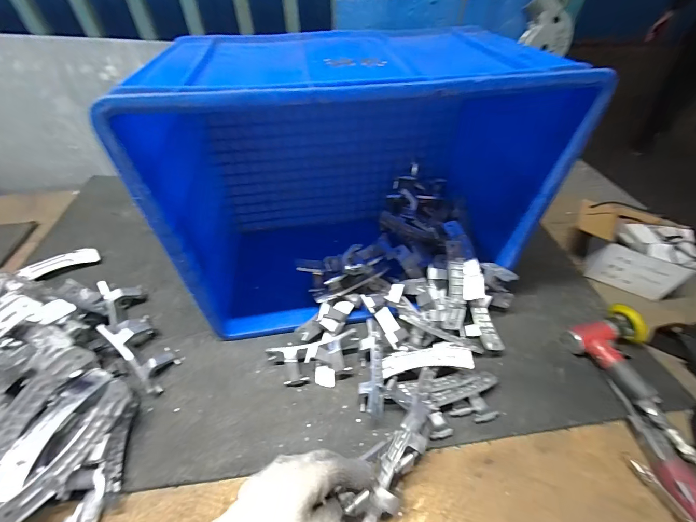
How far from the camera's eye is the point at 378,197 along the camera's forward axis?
2.380ft

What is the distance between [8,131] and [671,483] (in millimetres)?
1427

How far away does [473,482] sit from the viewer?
0.410 meters

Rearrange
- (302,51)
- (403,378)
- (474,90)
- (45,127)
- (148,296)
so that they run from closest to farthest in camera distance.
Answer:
(474,90), (302,51), (403,378), (148,296), (45,127)

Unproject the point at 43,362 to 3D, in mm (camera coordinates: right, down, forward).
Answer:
(-393, 131, 395)

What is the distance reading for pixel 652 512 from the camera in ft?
1.255

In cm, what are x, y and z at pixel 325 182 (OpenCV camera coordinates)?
(-5.0, -17.6, 68.4)

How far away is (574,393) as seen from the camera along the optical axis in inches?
19.41

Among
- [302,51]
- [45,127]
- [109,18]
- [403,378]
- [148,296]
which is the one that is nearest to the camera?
[302,51]

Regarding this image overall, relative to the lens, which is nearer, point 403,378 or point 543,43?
point 403,378

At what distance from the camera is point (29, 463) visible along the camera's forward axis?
0.367 meters

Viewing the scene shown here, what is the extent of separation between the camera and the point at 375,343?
49.6 centimetres

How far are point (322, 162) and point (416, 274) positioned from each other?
30.4 cm

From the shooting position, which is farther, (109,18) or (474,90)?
(109,18)

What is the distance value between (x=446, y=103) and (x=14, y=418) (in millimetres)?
823

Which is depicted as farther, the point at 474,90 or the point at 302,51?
the point at 302,51

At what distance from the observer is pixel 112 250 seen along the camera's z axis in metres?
0.695

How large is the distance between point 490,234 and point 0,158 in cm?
118.4

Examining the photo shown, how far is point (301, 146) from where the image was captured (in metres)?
0.613

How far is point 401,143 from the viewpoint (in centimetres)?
65.0

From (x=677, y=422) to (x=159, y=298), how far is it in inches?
36.12

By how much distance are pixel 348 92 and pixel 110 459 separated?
0.530m

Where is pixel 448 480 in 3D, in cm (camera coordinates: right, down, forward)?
(13.6, 29.5, 41.0)
